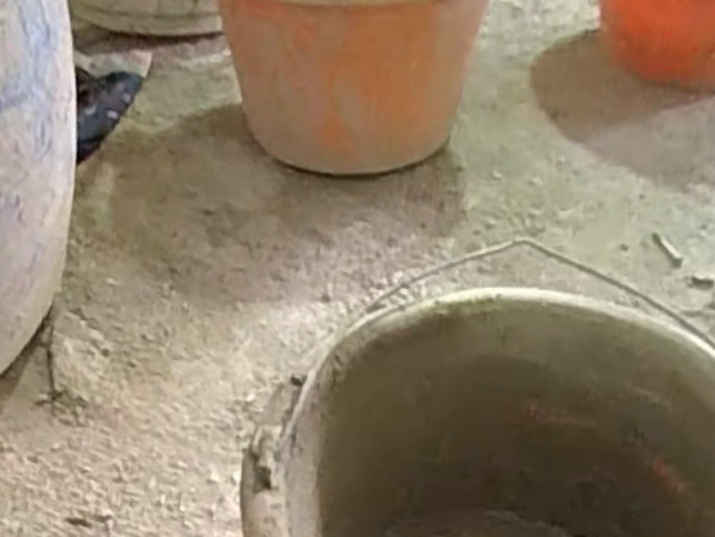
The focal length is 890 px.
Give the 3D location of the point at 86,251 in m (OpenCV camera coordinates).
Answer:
(-0.224, -0.014, 0.721)

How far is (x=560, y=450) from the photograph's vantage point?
51.7 cm

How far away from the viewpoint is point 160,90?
910mm

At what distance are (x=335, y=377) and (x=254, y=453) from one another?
74mm

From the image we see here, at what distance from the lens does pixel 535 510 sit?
535 mm

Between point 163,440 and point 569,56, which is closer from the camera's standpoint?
point 163,440

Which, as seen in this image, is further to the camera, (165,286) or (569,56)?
(569,56)

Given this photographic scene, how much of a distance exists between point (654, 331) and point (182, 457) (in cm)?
30.4

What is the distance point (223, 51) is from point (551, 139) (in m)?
0.335

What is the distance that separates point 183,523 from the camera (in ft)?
1.786

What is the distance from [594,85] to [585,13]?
142mm

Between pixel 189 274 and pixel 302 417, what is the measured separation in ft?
1.010

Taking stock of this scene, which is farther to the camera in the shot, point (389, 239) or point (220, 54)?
point (220, 54)

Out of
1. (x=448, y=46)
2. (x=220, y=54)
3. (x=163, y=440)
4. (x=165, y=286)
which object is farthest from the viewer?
(x=220, y=54)

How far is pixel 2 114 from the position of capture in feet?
1.558

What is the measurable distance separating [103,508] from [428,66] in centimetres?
46.6

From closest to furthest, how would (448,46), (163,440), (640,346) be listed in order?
1. (640,346)
2. (163,440)
3. (448,46)

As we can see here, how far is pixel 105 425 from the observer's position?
1.961 feet

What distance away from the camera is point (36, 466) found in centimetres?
57.1

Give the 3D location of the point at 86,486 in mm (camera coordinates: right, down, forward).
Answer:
(-176, 142, 561)

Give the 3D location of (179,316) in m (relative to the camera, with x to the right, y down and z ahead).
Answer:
(-0.137, 0.037, 0.673)

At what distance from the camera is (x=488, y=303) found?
1.537 ft

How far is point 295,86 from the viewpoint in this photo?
0.773 metres
